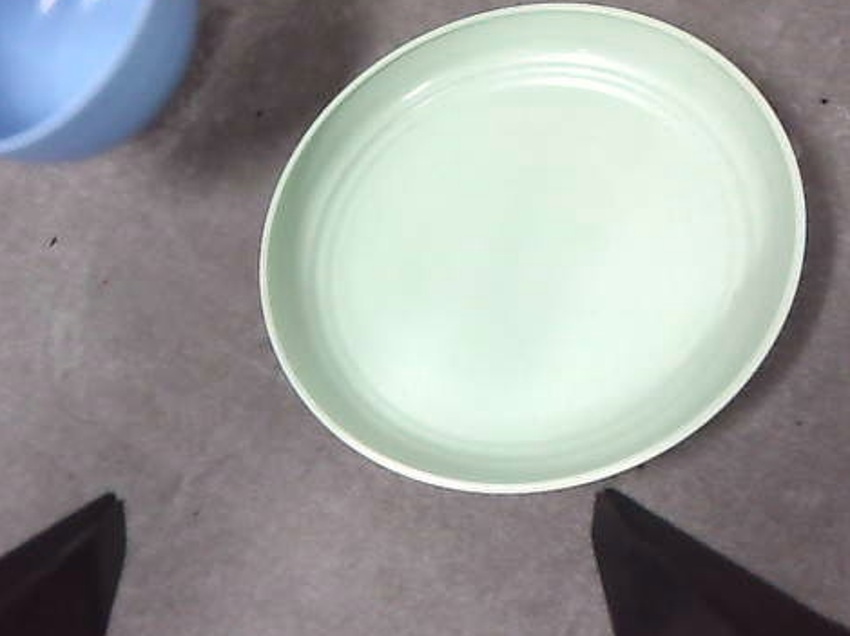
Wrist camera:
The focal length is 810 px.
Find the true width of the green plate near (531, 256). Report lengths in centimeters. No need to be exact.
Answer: About 20 centimeters.
